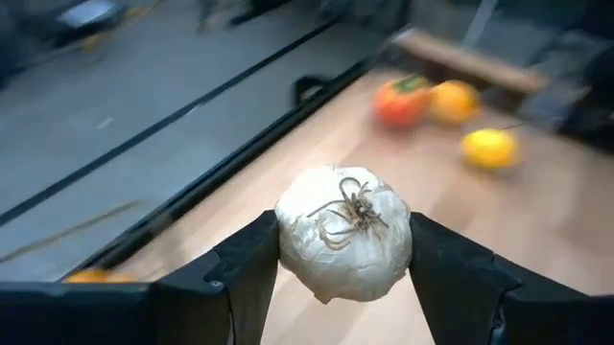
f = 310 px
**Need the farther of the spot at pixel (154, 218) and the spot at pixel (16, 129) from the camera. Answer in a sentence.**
In terms of distance to the camera, between the spot at pixel (154, 218) and the spot at pixel (16, 129) the larger belongs to the spot at pixel (16, 129).

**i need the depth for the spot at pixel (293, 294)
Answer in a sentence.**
The spot at pixel (293, 294) has a depth from the camera of 330 mm.

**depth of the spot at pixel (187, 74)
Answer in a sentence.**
Looking through the camera, the spot at pixel (187, 74) is about 2166 mm away.

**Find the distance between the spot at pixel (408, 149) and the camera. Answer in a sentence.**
The camera is separated from the spot at pixel (408, 149) by 474 mm.

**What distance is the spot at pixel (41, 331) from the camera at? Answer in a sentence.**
In camera coordinates, the spot at pixel (41, 331) has a depth of 39 mm.

